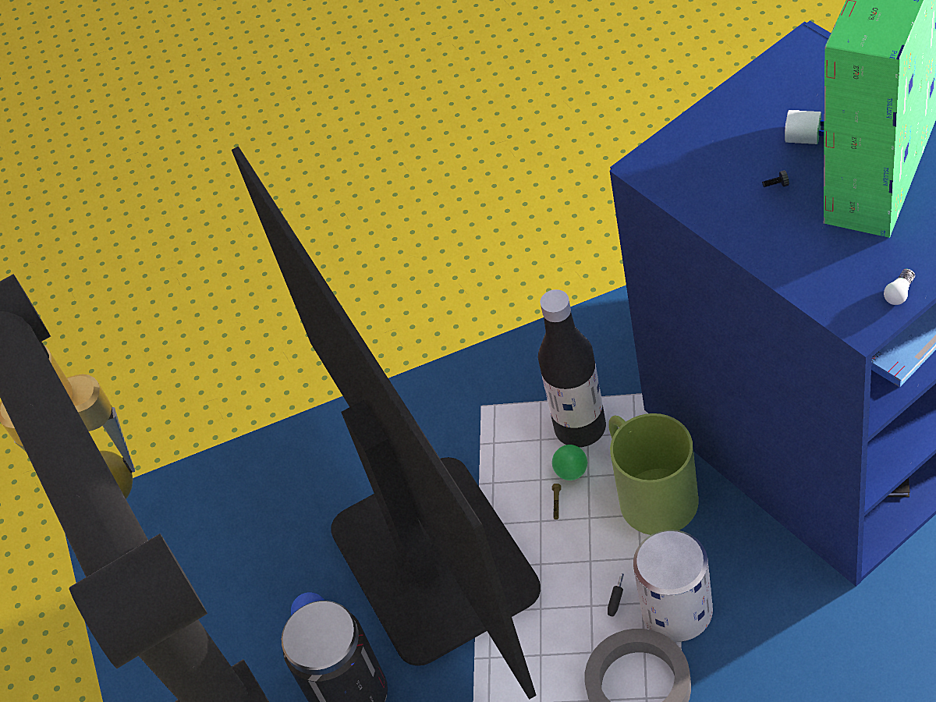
the plug located at x=803, y=127 to the mug located at x=654, y=459 straight line (feet)	1.5
measured depth of the jar located at x=331, y=655 (feet)	5.1
closest between the plug located at x=803, y=127 and the mug located at x=654, y=459	plug
camera depth of the surface at x=641, y=385 (feet)	5.9
the monitor located at x=405, y=492 observed depth (feet)	5.3
the surface at x=459, y=587 depth (feet)	5.7
measured depth of the surface at x=598, y=392 (feet)	5.9
